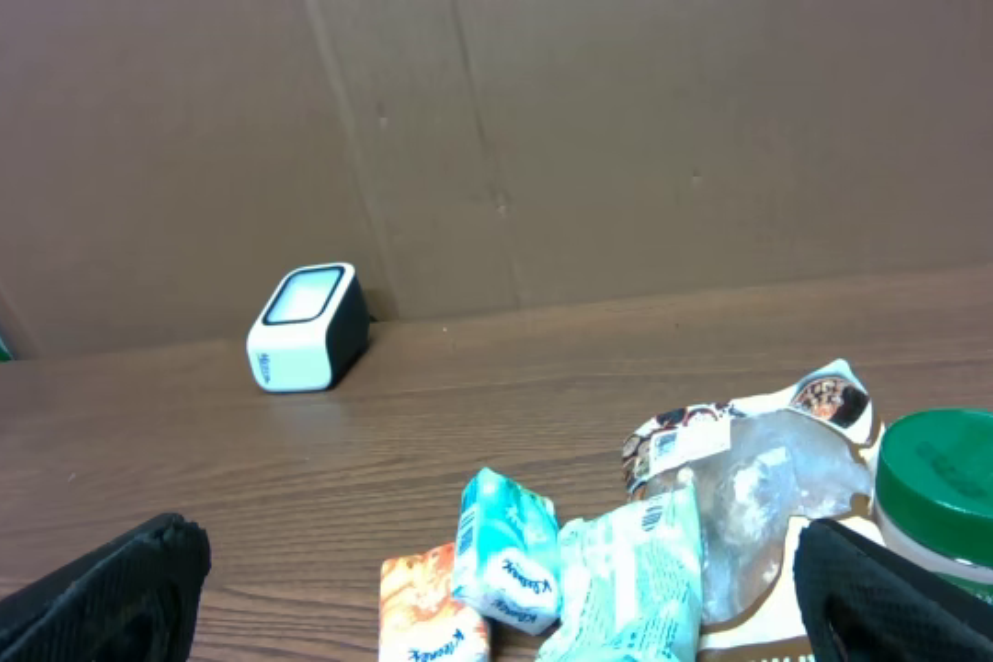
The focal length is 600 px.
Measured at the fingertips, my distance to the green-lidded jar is 8.4 in.
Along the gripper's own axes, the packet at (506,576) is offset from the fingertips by 0.1 in to the left, 5.9 in down and 5.3 in forward.
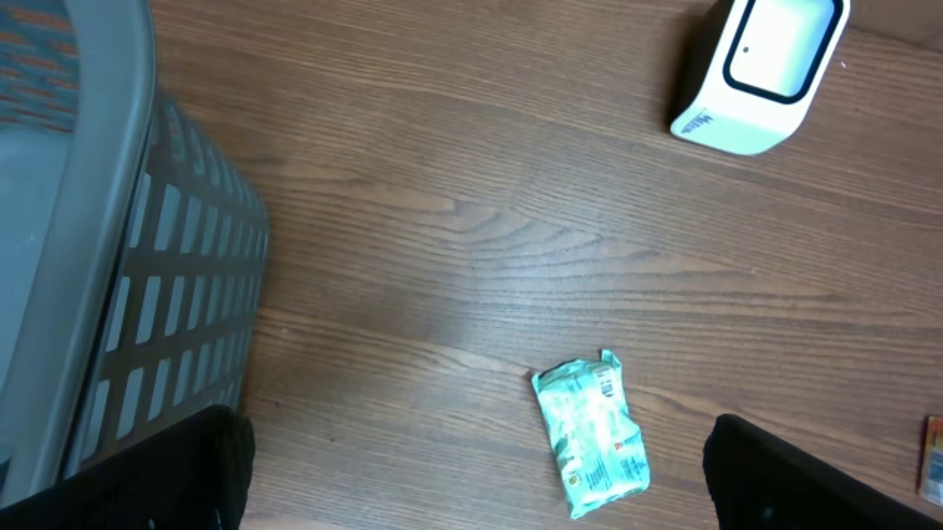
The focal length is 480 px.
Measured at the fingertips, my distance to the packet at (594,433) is 12.7 in.
